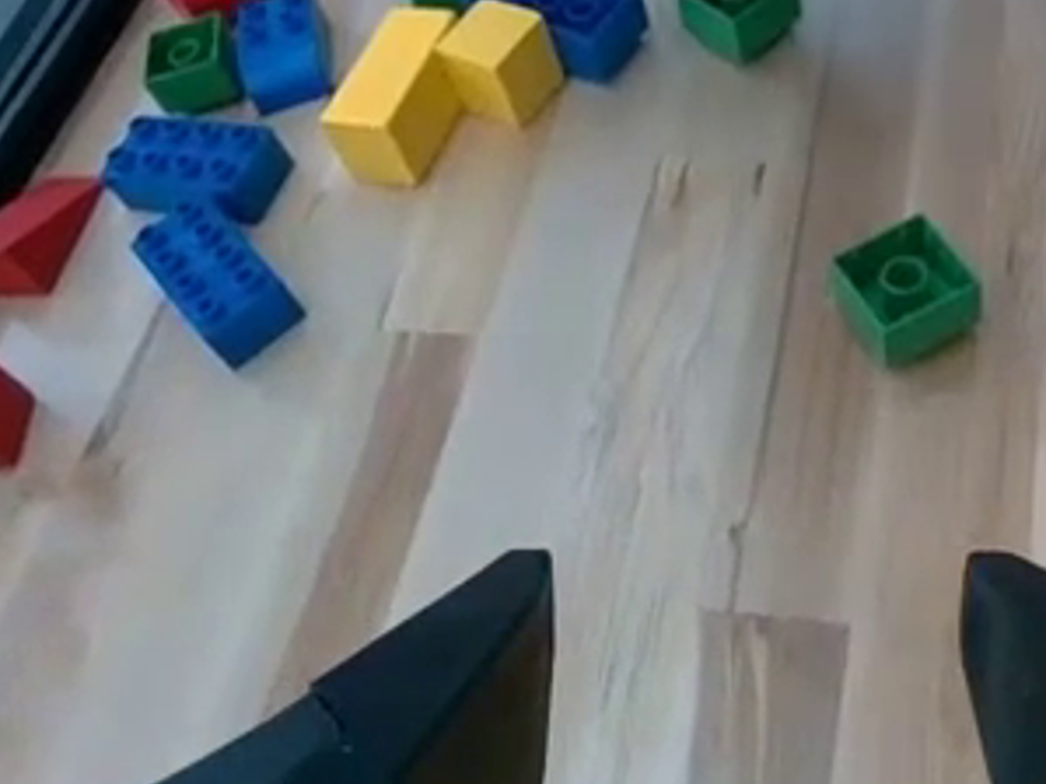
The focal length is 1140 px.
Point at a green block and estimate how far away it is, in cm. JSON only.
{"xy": [904, 285], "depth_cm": 32.9}
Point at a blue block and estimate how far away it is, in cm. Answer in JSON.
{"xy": [218, 281], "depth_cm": 38.1}
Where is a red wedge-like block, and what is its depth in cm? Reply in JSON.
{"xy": [8, 250], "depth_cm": 41.0}
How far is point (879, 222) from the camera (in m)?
0.360
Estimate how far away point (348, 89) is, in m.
0.406
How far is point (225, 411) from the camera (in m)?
0.376
